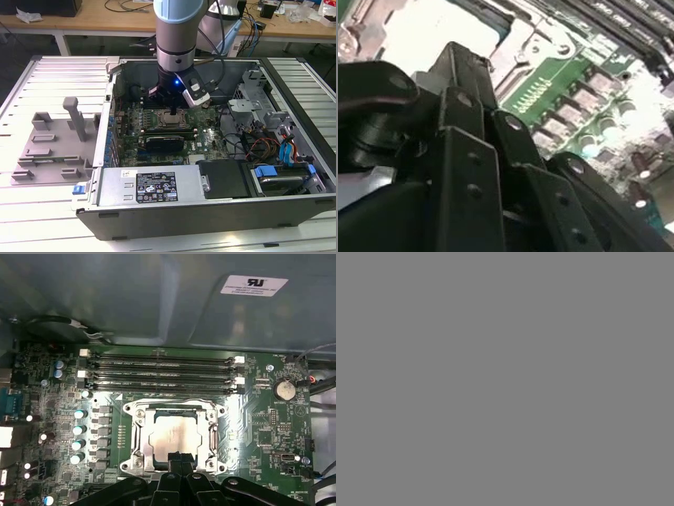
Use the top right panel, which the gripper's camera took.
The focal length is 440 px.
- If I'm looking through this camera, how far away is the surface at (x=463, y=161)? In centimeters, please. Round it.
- 9cm
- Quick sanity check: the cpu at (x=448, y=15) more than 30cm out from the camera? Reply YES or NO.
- NO
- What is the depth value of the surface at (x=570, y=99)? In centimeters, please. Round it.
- 22cm
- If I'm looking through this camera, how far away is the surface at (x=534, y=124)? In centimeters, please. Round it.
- 23cm
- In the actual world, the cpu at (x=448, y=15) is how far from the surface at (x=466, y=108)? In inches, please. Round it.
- 3in
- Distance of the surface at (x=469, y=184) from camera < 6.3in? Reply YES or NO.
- YES
